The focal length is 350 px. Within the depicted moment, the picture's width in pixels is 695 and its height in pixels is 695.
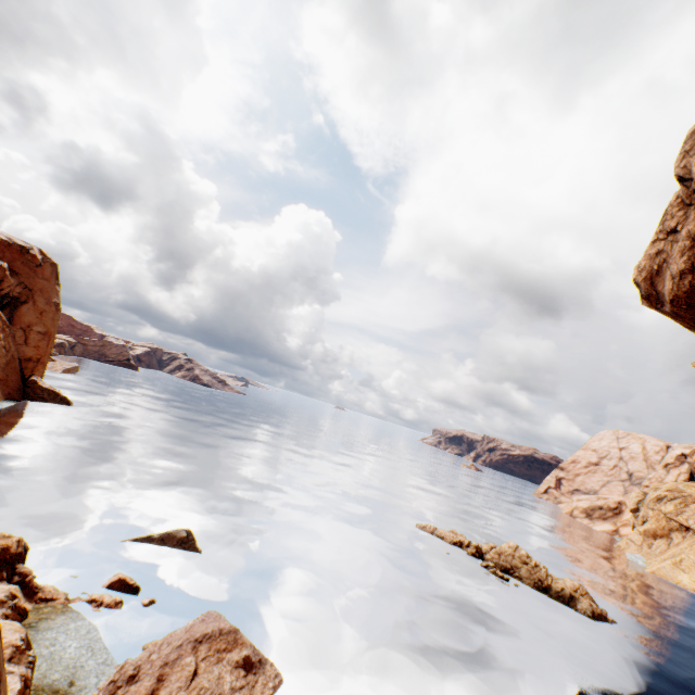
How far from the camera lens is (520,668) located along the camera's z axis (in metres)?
18.9

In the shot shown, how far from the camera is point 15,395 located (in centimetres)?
4059

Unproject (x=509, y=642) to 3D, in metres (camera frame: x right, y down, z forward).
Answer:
(9.89, 17.96, 21.17)

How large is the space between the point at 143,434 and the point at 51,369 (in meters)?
42.5

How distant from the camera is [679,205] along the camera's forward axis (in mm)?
20281

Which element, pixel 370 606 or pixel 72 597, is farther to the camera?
pixel 370 606

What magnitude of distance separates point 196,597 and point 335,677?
729cm

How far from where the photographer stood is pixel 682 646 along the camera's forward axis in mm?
28266

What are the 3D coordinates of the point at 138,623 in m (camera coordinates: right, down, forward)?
(-8.52, 11.26, 14.16)

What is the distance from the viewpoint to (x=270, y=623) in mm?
16453

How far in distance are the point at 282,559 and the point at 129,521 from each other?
32.5 ft

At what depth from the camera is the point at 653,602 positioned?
123ft

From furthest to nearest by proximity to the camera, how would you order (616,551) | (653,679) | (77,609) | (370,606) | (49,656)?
(616,551) → (653,679) → (370,606) → (77,609) → (49,656)

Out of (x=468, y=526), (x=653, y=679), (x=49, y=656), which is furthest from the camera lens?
(x=468, y=526)

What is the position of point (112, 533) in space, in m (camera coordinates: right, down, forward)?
(-13.43, 10.64, 19.84)

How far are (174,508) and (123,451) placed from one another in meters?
13.2

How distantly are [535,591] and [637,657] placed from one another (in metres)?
7.32

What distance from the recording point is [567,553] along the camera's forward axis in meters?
47.6

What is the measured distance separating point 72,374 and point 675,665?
310 ft

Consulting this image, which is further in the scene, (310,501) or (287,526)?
(310,501)

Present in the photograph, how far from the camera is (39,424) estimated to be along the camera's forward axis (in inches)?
1369

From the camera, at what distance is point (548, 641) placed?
22656mm

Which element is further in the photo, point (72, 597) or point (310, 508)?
point (310, 508)
